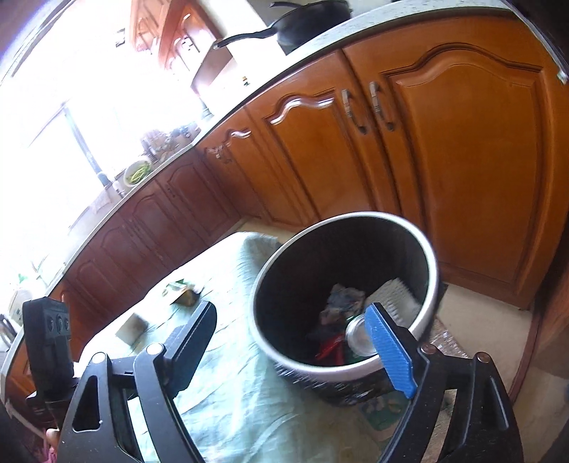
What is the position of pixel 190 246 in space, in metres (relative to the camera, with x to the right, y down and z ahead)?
(-0.733, 0.015, 1.510)

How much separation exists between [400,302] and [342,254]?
0.345 feet

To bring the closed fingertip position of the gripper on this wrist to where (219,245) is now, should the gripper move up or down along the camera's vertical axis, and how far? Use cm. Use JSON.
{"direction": "up", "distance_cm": 3.5}

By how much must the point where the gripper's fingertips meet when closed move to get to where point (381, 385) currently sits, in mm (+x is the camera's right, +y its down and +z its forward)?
(76, 81, 15)

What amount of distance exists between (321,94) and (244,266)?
42.2 centimetres

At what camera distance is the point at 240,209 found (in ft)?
5.111

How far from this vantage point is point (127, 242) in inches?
48.35

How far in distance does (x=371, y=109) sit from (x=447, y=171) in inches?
8.05

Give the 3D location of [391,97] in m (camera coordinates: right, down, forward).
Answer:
(0.198, -0.285, 0.321)

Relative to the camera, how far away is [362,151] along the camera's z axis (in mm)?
478

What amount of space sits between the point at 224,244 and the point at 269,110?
1.455ft

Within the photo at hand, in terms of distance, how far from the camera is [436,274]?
153mm

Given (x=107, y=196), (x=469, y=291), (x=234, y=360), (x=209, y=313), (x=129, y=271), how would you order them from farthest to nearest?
(x=107, y=196) > (x=129, y=271) > (x=469, y=291) > (x=234, y=360) > (x=209, y=313)

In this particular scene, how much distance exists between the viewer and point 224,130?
0.878 m

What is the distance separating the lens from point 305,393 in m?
0.186

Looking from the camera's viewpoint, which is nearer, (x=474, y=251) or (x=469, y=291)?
(x=474, y=251)

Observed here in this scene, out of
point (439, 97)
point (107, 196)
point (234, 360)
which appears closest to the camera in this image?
point (234, 360)

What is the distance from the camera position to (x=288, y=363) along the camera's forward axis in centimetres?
16.1

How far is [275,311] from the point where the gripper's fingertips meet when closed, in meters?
0.135

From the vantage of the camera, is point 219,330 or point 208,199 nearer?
point 219,330

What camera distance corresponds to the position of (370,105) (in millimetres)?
369

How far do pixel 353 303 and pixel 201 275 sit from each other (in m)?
0.291

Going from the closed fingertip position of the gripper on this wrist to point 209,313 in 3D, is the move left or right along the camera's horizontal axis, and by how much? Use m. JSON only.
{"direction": "left", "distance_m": 0.041}

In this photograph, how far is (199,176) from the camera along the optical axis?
142.7 centimetres

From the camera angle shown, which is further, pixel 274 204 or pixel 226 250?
pixel 274 204

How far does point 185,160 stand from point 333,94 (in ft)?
4.189

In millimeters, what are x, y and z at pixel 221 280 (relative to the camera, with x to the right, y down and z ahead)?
(-113, 61, 354)
